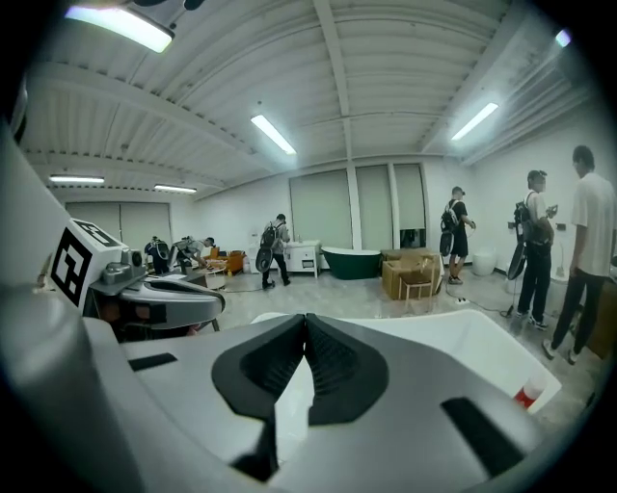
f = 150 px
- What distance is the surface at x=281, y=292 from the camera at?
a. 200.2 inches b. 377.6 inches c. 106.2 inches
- c.
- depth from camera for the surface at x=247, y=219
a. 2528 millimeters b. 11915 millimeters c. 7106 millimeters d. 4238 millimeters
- d.
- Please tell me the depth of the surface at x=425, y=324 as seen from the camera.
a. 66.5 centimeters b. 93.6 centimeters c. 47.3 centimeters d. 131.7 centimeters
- a.
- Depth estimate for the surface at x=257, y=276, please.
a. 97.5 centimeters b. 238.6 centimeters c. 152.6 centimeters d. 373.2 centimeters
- d.
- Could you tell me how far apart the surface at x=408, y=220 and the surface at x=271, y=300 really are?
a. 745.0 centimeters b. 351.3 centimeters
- b.
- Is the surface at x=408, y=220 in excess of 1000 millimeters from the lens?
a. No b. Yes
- b.
